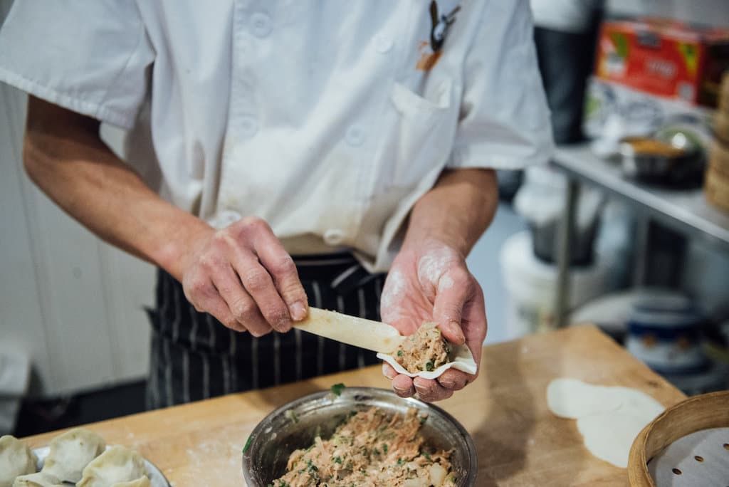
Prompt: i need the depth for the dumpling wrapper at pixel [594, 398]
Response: 1120 millimetres.

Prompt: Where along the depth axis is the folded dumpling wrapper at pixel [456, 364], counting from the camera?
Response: 930 millimetres.

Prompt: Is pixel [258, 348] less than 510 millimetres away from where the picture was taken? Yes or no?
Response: No.

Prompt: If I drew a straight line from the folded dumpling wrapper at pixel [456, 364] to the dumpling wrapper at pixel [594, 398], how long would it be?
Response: 256 millimetres.

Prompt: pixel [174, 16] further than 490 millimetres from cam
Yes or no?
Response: Yes.

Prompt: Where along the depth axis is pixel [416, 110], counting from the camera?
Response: 1104 millimetres.

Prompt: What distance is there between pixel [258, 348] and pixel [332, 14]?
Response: 371 millimetres.

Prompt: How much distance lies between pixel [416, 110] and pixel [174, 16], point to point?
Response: 262 millimetres.

